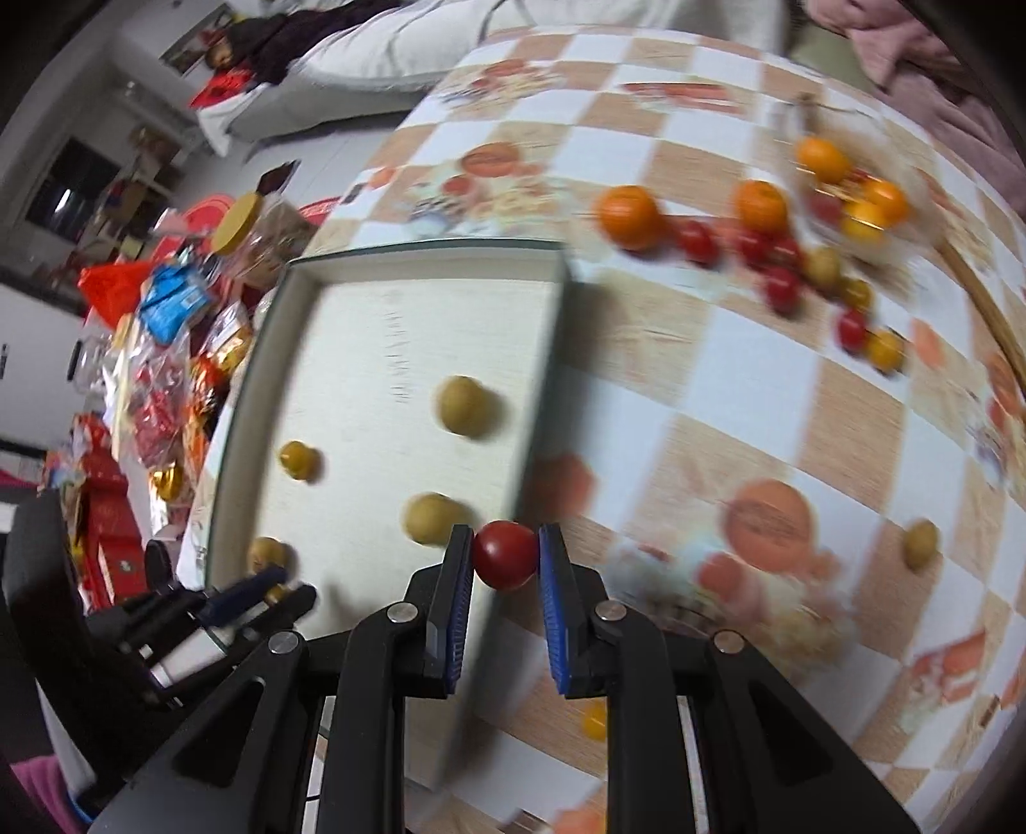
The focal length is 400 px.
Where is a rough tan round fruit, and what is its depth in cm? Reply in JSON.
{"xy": [429, 516], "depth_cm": 17.5}
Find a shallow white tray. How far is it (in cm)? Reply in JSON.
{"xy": [365, 331], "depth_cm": 23.9}
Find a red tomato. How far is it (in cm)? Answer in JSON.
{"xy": [504, 545], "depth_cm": 11.3}
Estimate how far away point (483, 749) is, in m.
0.169
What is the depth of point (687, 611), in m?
0.155
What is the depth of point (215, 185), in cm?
188.7
